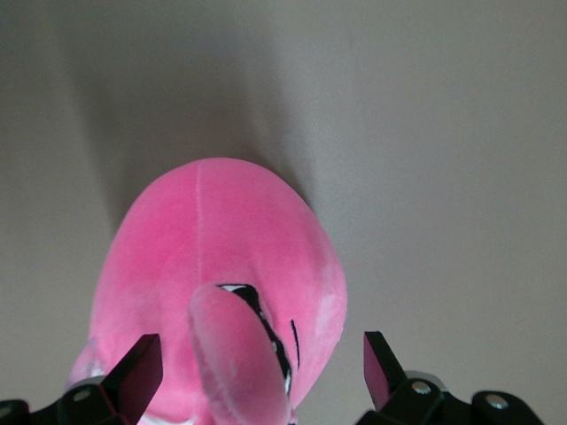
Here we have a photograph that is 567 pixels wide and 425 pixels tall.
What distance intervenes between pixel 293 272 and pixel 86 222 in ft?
0.596

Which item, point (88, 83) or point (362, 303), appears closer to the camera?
point (88, 83)

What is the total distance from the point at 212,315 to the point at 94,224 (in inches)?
6.90

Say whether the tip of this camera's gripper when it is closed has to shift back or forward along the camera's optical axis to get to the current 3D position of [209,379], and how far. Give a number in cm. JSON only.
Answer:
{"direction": "back", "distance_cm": 2.9}

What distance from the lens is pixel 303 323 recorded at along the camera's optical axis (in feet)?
0.629

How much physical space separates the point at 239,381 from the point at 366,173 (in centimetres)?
19.0

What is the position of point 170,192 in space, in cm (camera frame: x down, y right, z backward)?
(-1.2, -6.7, -19.8)

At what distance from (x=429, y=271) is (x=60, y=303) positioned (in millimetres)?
316

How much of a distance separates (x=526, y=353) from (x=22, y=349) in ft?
1.520

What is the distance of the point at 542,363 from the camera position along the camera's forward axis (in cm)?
33.5

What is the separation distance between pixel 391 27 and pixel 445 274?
20.8 centimetres

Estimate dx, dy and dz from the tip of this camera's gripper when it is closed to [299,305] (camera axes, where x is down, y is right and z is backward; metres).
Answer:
(-0.009, 0.019, -0.025)

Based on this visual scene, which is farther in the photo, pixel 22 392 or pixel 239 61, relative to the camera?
pixel 22 392

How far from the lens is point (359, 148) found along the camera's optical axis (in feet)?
0.883

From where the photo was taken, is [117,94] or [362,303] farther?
[362,303]

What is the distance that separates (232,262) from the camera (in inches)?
6.85

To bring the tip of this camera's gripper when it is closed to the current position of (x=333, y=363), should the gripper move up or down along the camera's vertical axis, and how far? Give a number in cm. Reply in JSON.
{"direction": "down", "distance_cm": 7.9}

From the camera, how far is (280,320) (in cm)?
17.7

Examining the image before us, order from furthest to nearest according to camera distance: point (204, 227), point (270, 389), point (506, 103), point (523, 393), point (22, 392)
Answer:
point (523, 393) → point (22, 392) → point (506, 103) → point (204, 227) → point (270, 389)

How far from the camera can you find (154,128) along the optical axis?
0.255 metres

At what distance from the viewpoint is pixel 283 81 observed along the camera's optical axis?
0.253 m

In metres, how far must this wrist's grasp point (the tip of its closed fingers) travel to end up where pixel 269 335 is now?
0.004

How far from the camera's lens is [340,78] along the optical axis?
0.837ft

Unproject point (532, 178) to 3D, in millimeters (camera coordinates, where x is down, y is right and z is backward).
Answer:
(-30, 208, -286)

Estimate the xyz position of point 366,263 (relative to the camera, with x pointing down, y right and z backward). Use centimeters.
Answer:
(4.3, 6.9, -29.5)

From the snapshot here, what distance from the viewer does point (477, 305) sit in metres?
0.314

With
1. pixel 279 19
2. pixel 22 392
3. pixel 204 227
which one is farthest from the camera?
pixel 22 392
